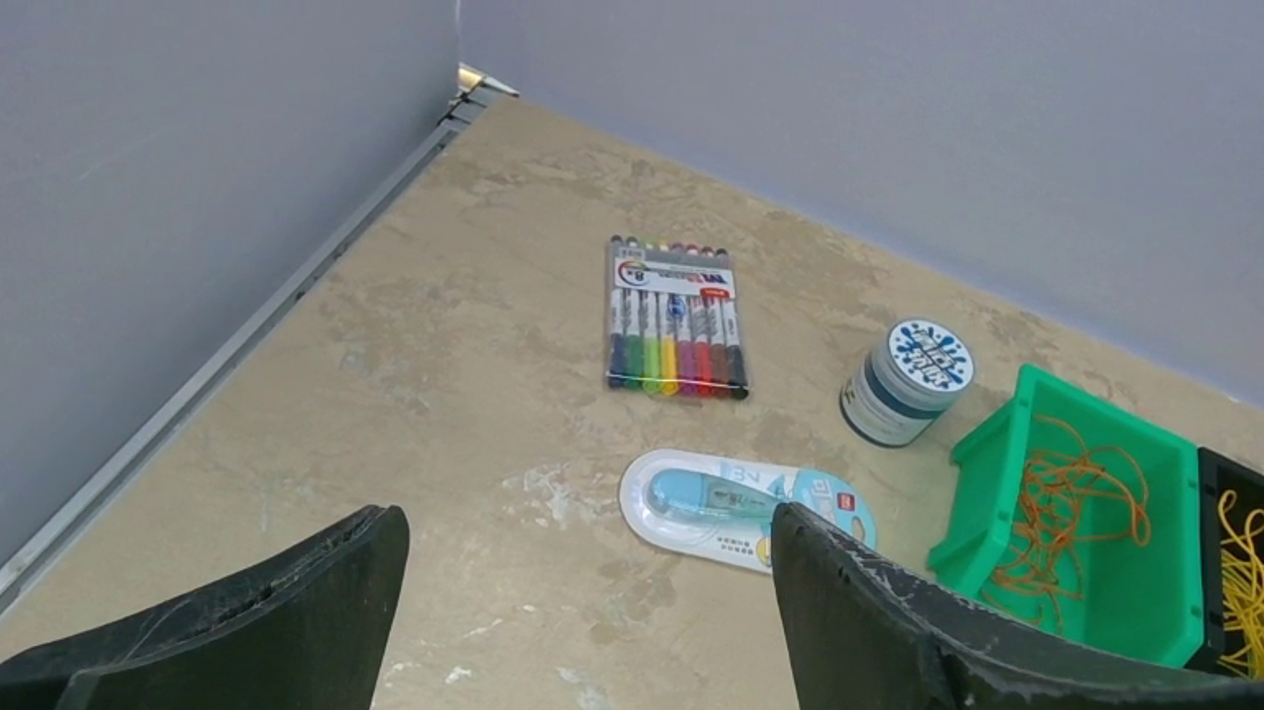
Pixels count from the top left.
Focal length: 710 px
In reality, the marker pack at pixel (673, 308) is 9.7 cm wide.
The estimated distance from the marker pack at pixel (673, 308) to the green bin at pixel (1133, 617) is 34.7 cm.
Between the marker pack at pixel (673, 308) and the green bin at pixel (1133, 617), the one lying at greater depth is the marker pack.
